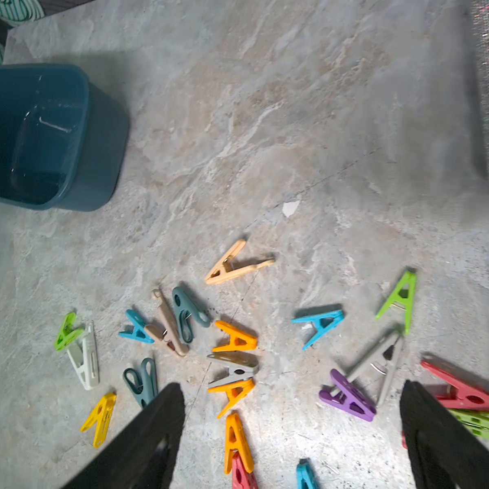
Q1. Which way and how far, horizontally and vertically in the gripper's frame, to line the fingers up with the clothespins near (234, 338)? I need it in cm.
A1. left 5.2 and down 11.7

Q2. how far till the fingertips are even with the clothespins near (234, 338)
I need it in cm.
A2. 14.4

